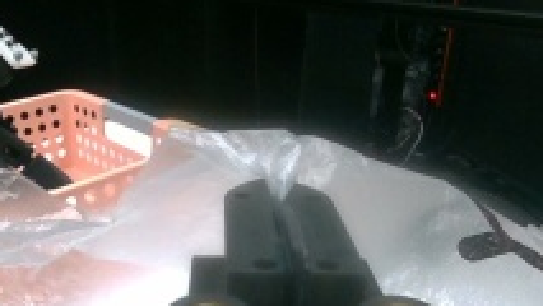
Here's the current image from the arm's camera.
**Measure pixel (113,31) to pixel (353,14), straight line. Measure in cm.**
About 54.2 cm.

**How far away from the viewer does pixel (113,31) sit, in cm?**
About 129.4 cm.

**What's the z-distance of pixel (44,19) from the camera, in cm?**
About 114.2 cm.

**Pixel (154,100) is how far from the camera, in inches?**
About 56.4 in.

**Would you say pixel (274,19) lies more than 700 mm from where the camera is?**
Yes.

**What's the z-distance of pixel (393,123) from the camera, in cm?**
About 199.9 cm.

